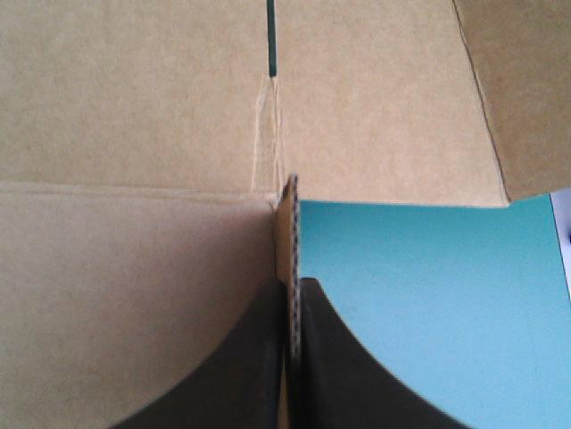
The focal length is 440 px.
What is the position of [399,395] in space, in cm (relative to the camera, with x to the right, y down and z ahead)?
(1.8, 3.1, 6.9)

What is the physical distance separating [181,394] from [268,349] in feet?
0.066

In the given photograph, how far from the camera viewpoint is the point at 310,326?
0.301 feet

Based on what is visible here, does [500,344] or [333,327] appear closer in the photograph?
[333,327]

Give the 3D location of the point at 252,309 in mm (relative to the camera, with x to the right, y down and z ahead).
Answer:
(-7, 26, 99)

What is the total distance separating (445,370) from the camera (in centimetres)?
31.5

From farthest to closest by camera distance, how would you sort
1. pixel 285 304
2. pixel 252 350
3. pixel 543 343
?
pixel 543 343
pixel 285 304
pixel 252 350

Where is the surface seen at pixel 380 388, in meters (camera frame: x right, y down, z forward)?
(0.015, 0.031, 0.071)

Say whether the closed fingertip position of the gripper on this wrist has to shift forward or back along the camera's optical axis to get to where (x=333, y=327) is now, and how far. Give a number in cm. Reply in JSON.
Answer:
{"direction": "back", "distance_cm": 3.0}

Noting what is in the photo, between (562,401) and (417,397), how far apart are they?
1.239 feet

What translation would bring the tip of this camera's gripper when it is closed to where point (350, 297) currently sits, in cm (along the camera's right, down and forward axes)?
(4.3, 3.7, 17.5)

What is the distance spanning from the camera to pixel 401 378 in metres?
0.300

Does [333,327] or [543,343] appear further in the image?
[543,343]

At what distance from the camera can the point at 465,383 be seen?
0.320 m

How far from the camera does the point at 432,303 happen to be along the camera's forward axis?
1.067 ft

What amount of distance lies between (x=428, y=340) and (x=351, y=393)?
0.273 meters

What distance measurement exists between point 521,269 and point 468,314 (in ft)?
0.248

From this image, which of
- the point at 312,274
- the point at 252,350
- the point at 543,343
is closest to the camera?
the point at 252,350

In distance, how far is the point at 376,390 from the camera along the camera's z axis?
70mm

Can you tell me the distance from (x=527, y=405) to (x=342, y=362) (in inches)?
13.44

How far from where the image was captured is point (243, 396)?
6.7cm

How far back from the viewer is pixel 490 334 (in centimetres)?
34.2

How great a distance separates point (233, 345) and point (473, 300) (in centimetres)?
30.7

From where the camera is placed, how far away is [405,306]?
1.032ft

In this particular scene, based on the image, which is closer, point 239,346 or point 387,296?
point 239,346

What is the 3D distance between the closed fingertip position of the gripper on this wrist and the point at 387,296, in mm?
205
